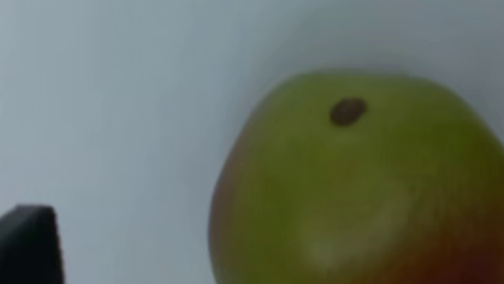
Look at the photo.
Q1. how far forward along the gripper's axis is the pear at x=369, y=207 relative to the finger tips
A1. about 19 millimetres

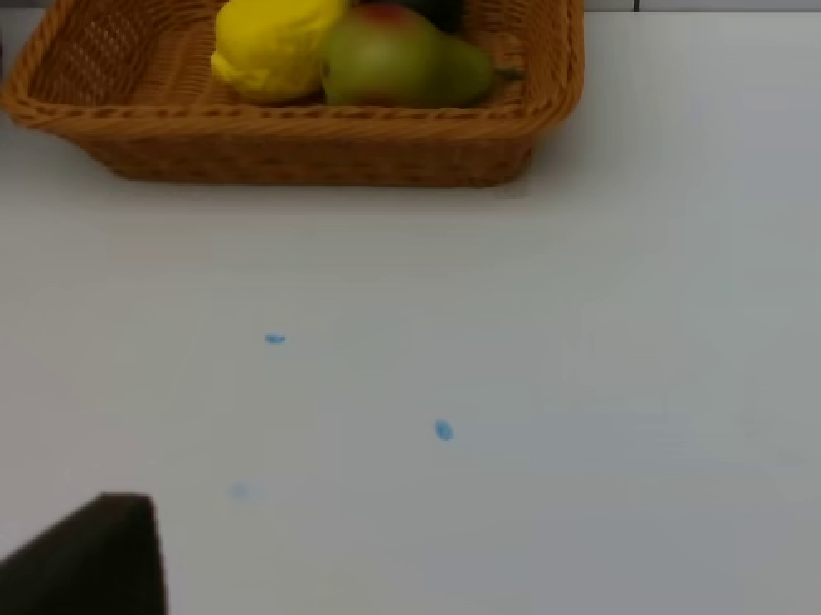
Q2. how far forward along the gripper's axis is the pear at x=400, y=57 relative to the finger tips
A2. about 416 millimetres

